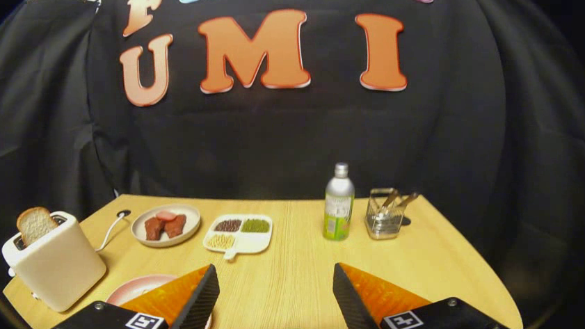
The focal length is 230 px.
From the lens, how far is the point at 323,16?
63.0 centimetres

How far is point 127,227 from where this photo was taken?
0.539m

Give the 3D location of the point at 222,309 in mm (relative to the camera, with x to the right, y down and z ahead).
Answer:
(-117, 284, 304)

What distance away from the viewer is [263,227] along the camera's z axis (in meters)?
0.553

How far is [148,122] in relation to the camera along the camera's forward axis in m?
0.871

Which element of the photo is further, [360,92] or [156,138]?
[156,138]

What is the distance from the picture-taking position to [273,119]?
0.777 m

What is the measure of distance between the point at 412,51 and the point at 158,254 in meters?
1.035

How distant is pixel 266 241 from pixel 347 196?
21.7 cm

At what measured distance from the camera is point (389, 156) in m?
0.757

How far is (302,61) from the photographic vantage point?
2.288ft

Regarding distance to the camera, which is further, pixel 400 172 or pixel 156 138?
pixel 156 138

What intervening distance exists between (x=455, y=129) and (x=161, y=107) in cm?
116.8

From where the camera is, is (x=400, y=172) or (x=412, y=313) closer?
(x=412, y=313)

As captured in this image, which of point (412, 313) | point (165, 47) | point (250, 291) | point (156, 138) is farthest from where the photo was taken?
point (156, 138)

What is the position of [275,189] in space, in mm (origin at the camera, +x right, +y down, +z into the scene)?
(-66, 109, 863)

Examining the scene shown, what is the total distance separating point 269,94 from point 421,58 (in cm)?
56.9

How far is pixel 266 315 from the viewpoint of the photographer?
0.971 ft

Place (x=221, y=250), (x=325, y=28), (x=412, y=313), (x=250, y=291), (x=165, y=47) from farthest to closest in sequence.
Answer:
(x=165, y=47) > (x=325, y=28) > (x=221, y=250) > (x=250, y=291) > (x=412, y=313)

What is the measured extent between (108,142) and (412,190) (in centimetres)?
150.2

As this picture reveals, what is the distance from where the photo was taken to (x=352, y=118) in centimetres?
73.7

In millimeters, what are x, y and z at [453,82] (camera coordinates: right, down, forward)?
(586, -346, 623)

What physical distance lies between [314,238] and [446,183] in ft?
1.955
